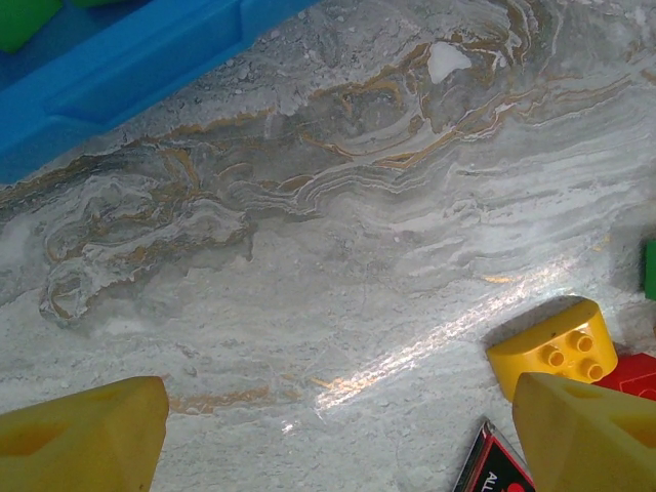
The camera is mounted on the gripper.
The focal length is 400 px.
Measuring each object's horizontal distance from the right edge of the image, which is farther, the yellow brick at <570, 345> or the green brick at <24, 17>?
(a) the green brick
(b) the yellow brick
(a) the green brick
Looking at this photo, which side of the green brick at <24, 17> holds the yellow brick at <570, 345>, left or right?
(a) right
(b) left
(a) right
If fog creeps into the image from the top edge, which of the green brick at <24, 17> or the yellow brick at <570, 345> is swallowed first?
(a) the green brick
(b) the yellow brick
(a) the green brick
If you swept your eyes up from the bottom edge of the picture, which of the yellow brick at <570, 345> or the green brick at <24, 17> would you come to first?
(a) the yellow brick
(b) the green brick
(a) the yellow brick
